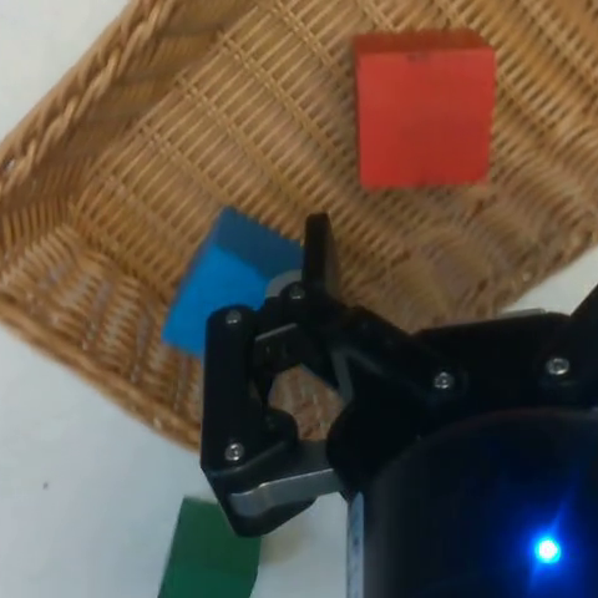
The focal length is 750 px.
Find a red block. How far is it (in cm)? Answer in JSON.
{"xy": [424, 109], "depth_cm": 27.0}
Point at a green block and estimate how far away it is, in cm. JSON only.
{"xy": [207, 552], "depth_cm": 41.7}
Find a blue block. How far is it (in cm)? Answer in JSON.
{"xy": [217, 297], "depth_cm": 30.7}
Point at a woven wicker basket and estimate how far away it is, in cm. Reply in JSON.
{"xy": [91, 238], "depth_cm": 35.2}
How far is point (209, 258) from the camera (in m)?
0.299
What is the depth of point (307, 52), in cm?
31.6
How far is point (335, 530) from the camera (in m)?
0.463
